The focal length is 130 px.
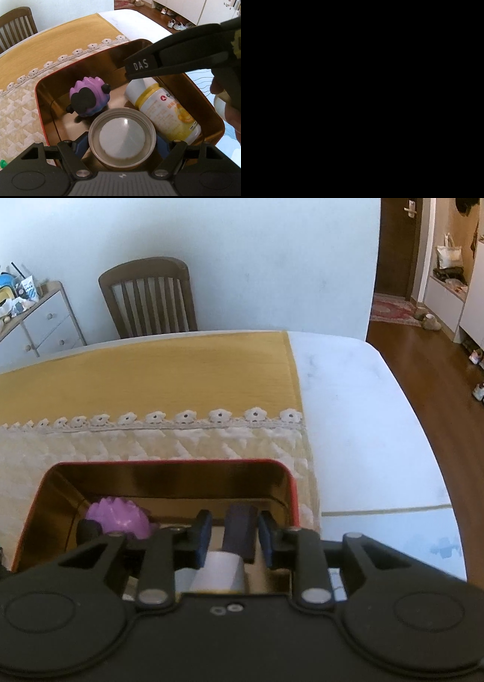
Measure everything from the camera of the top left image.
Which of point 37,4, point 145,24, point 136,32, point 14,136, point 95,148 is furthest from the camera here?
point 37,4

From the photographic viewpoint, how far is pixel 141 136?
0.409 ft

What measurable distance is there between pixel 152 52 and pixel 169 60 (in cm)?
1.1

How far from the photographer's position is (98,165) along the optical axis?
15.5 centimetres

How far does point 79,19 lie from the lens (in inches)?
13.65

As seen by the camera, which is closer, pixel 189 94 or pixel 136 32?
pixel 189 94

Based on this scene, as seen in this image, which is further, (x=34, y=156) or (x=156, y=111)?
(x=156, y=111)

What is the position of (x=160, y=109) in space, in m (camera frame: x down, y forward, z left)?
(0.013, 0.144, -0.045)

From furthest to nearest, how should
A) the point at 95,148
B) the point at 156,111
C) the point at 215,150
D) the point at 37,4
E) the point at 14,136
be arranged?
the point at 37,4 → the point at 14,136 → the point at 156,111 → the point at 95,148 → the point at 215,150

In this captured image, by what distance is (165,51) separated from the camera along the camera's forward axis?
0.061m

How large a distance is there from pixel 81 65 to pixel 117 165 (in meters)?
0.133

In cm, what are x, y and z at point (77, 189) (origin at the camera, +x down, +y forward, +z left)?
(3.9, 4.6, 1.9)

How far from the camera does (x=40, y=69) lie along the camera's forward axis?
0.243 m

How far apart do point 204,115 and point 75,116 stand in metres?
0.184

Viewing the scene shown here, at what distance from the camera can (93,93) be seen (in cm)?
14.9

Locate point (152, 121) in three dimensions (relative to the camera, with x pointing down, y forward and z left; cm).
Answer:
(2.6, 14.6, -3.6)

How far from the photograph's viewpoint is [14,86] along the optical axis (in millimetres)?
222

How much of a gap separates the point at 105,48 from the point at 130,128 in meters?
0.201

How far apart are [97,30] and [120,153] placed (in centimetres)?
30.3

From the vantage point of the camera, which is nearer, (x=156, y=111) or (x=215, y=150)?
(x=215, y=150)

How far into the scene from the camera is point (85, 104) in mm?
149

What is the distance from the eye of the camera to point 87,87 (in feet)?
0.496
